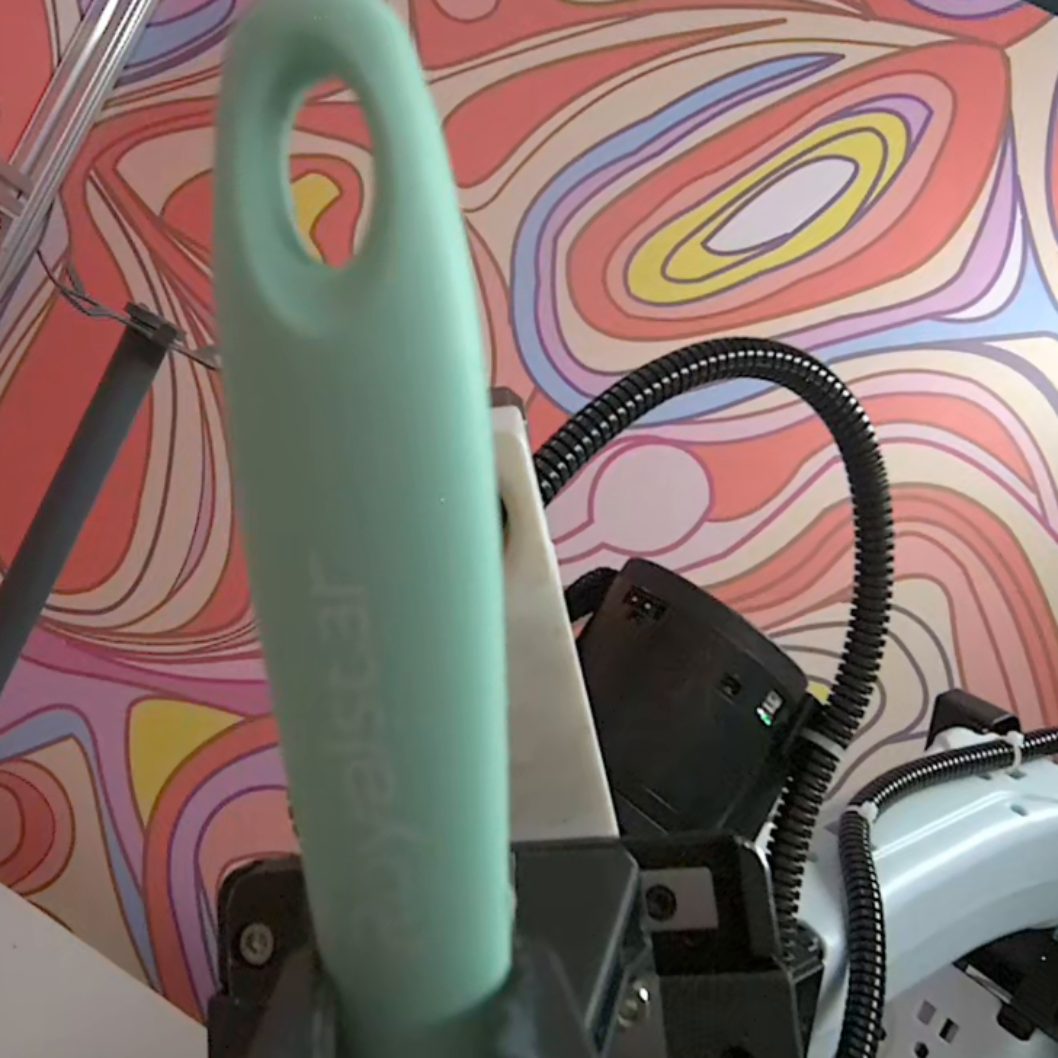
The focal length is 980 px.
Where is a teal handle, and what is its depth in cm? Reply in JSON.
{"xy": [403, 356], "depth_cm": 6.5}
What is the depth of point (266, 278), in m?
0.065
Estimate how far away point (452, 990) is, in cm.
8.3
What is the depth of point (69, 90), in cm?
84.9
